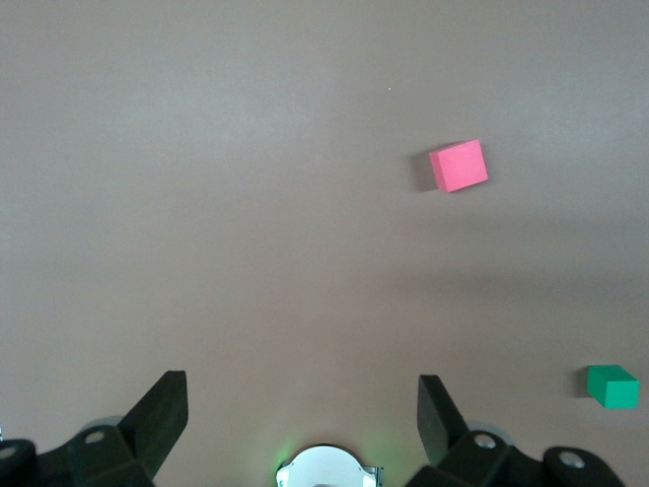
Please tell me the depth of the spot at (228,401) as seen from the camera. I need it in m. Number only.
0.729

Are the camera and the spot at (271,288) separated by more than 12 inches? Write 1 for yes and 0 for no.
1

